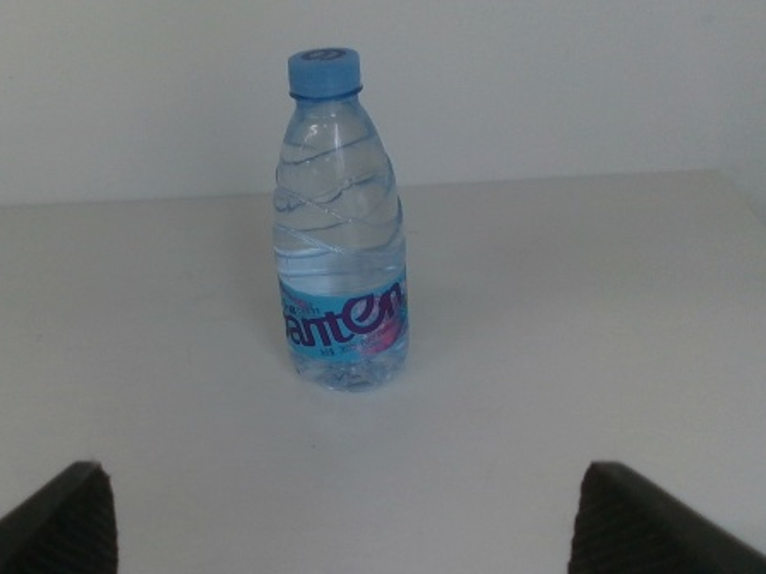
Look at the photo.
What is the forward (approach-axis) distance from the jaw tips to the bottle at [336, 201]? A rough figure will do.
0.24 meters
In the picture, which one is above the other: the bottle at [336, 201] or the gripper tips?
the bottle at [336, 201]
